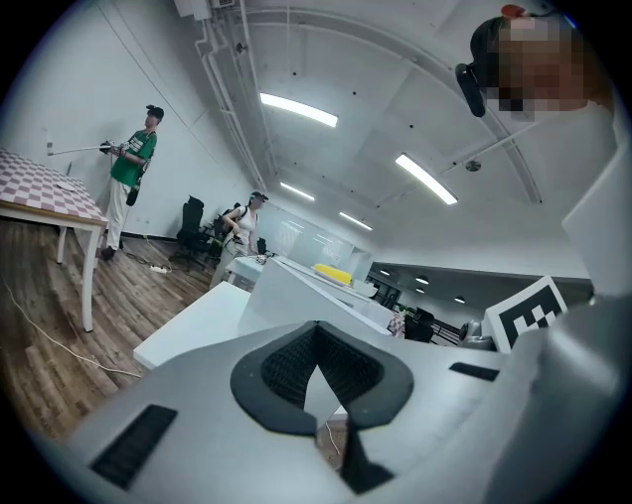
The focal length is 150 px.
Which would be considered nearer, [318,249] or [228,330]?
[228,330]

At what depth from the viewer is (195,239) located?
235.5 centimetres

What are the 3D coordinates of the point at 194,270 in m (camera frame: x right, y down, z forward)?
(-2.086, 0.322, 2.158)

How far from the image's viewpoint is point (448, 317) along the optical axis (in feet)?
18.48

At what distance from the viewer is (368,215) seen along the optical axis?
5.44 m

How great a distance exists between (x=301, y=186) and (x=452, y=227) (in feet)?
16.51

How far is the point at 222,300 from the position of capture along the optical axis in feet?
1.74

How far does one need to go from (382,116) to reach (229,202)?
15.181 ft

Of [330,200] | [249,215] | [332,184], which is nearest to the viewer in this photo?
[249,215]

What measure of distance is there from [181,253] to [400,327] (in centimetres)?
405.5

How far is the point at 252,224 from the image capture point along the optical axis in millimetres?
1949

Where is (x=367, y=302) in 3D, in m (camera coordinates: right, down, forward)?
(0.170, 0.168, 0.473)

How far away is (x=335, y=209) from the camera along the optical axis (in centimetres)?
564.5

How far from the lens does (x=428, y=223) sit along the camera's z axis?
3.62 meters

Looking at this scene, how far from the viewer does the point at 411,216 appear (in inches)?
170.67

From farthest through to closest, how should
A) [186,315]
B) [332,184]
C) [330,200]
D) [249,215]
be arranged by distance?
[330,200] > [332,184] > [249,215] > [186,315]

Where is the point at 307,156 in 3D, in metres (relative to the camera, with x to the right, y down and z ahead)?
(-0.247, -2.816, 3.952)

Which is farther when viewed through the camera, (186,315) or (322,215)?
(322,215)

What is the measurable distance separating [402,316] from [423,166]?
2909 mm

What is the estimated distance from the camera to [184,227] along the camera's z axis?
81.40 inches

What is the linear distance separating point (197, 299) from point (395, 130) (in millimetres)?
3995

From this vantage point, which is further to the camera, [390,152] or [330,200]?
[330,200]

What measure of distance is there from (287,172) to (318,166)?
63.90 inches
